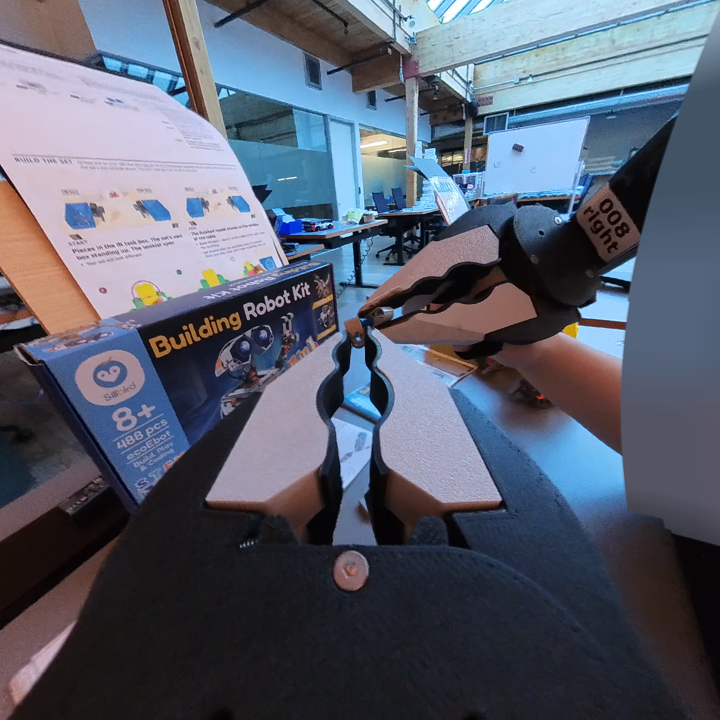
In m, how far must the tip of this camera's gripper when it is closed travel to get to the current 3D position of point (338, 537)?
0.251

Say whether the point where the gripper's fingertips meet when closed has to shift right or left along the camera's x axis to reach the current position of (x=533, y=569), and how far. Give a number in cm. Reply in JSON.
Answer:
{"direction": "right", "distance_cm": 3.1}

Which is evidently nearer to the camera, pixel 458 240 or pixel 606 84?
pixel 458 240

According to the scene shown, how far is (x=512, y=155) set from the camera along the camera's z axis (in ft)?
10.586

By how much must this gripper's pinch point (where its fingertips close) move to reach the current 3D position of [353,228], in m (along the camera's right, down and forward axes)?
(-0.062, -1.176, 2.576)

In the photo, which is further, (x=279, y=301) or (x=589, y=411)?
(x=279, y=301)

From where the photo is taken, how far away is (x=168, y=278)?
0.372 m

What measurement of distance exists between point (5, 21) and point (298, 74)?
3360 mm

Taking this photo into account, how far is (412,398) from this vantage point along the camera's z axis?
0.092 m

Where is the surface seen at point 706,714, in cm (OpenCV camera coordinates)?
(21.9, 22.4, 19.1)

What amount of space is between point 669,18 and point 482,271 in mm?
7692

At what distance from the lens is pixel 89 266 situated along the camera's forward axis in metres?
0.310

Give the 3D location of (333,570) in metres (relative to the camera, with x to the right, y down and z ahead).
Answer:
(-0.004, 0.035, 0.051)

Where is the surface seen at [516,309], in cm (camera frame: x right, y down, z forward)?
(9.0, -2.9, 17.5)

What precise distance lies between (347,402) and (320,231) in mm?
2481

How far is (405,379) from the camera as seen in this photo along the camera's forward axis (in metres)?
0.100

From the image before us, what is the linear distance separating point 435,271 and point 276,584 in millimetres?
155

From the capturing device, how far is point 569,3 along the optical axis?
404.3cm

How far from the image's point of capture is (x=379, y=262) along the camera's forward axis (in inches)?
190.41

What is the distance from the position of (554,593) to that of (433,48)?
706.5cm

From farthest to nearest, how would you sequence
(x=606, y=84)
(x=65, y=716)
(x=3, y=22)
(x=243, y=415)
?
(x=606, y=84), (x=3, y=22), (x=243, y=415), (x=65, y=716)

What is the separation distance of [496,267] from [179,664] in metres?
0.222

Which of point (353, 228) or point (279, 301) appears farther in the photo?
point (353, 228)

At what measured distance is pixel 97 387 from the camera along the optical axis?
9.22 inches

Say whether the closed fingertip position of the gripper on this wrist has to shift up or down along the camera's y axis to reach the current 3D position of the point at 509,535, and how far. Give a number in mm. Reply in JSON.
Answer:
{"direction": "down", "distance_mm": 48}

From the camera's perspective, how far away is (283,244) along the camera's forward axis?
233.1 cm

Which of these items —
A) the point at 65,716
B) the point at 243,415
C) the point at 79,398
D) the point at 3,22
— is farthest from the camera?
the point at 3,22
